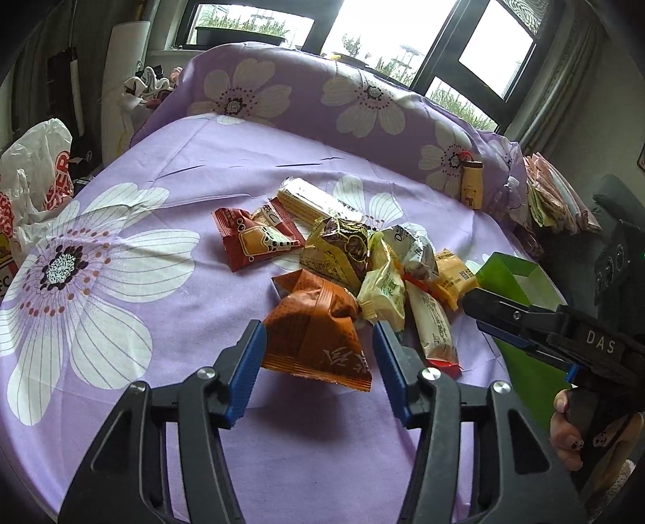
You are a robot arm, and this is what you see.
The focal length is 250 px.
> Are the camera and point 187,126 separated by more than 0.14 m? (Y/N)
Y
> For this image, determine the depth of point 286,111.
0.474 m
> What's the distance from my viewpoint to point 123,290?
0.138 m
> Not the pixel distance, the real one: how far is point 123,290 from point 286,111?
0.497 m
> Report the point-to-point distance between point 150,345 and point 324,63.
0.639 m
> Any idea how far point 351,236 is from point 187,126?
0.356 m
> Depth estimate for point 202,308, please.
0.162 m
